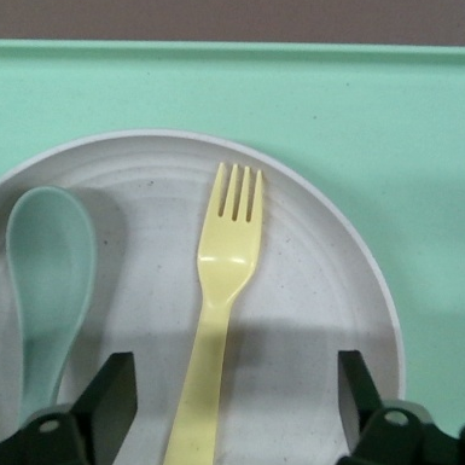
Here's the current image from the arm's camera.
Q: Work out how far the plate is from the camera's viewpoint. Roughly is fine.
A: about 21 cm
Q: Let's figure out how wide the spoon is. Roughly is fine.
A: about 3 cm
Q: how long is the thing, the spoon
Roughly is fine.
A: about 8 cm
